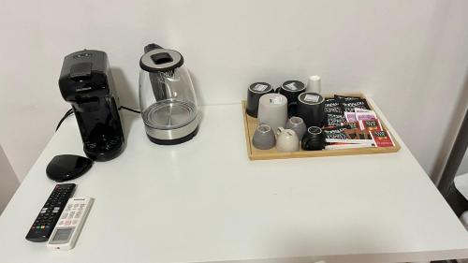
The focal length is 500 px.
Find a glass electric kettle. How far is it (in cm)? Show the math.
Pixel: (167, 96)
Edges: (156, 45), (176, 143)
Size in pixels = sqrt((176 - 156)**2 + (143 - 45)**2) = 100 px
Physical size ~ 25.6 cm
Depth = focal length * physical size / size in pixels = 500 * 25.6 / 100 = 128.0 cm
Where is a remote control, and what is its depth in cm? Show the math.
Pixel: (50, 213)
Edges: (33, 241), (68, 183)
Size in pixels = sqrt((68 - 33)**2 + (241 - 183)**2) = 68 px
Physical size ~ 14.2 cm
Depth = focal length * physical size / size in pixels = 500 * 14.2 / 68 = 104.4 cm
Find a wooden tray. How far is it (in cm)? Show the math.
Pixel: (306, 153)
Edges: (246, 140), (400, 148)
Size in pixels = sqrt((400 - 246)**2 + (148 - 140)**2) = 154 px
Physical size ~ 36.1 cm
Depth = focal length * physical size / size in pixels = 500 * 36.1 / 154 = 117.2 cm
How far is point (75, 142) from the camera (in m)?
1.282
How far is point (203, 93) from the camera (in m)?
1.387
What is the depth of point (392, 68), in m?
1.363
